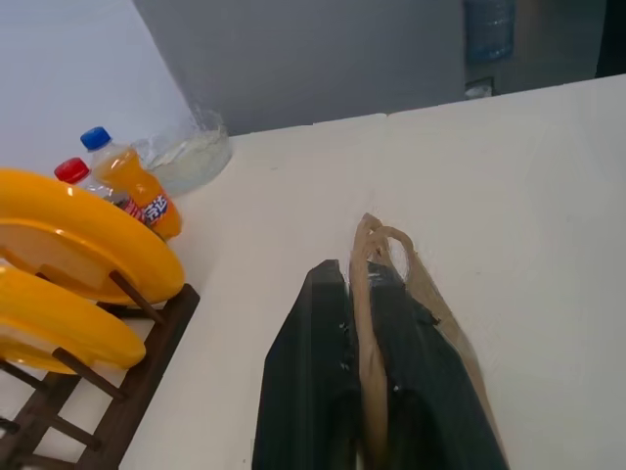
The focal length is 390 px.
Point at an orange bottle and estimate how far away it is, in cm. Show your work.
Location: (115, 166)
Opposite edges: (82, 135), (181, 223)
Size in the image = sqrt((181 - 82)**2 + (223 - 135)**2) = 132 px
True size ~ 15.2 cm
Depth = focal length * true size / size in the image = 390 * 15.2 / 132 = 44.9 cm
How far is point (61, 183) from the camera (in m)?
0.263
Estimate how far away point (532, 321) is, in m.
0.274
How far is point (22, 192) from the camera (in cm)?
26.2
